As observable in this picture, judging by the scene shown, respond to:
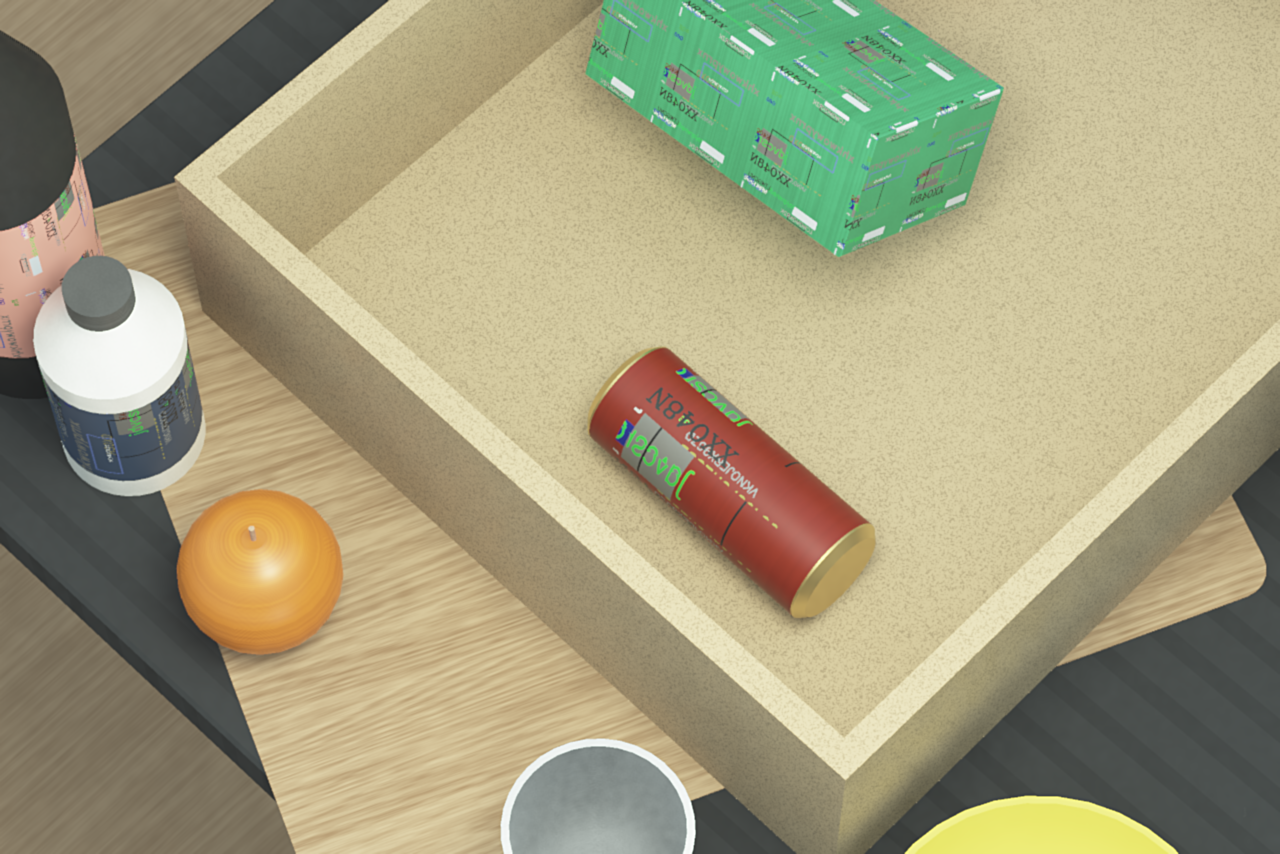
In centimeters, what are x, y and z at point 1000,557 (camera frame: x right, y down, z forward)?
(16.1, 5.8, 169.8)

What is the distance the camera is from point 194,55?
264.5 cm

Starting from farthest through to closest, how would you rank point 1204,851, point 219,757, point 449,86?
point 219,757, point 449,86, point 1204,851

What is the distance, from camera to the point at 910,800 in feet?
5.37

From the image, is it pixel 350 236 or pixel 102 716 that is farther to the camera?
pixel 102 716

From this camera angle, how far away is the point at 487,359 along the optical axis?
5.721 ft

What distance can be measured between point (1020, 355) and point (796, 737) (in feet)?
0.94

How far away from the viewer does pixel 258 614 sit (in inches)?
64.15

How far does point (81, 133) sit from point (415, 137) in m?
0.89

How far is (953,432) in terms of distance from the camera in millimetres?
1727

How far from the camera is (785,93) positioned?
5.421ft

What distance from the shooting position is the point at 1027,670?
164.0 cm

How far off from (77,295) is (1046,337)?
0.45m

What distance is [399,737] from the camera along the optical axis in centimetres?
166.1

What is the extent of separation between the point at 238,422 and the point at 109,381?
0.11m

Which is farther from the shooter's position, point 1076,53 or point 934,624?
point 1076,53

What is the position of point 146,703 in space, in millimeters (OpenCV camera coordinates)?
(-314, 176, 2420)
